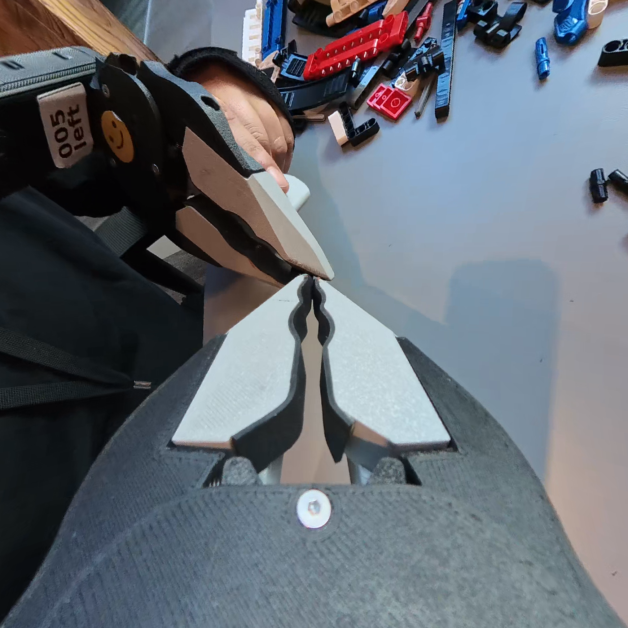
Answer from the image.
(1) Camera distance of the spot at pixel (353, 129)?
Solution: 21.7 cm
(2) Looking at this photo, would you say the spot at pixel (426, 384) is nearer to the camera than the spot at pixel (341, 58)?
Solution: yes
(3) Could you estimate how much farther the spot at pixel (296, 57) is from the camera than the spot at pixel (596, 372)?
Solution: 13.7 cm
